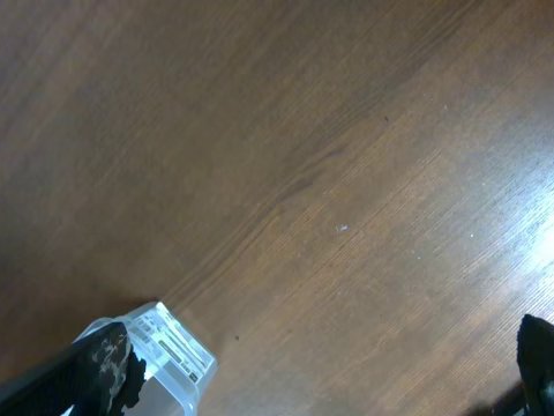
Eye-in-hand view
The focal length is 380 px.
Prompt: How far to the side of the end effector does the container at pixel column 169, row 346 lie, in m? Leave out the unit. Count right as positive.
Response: -0.146

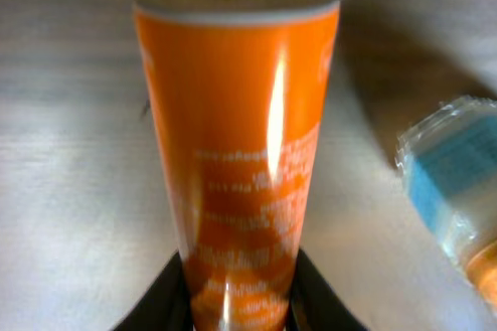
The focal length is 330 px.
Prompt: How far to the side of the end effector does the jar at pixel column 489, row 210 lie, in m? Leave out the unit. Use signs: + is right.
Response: 0.062

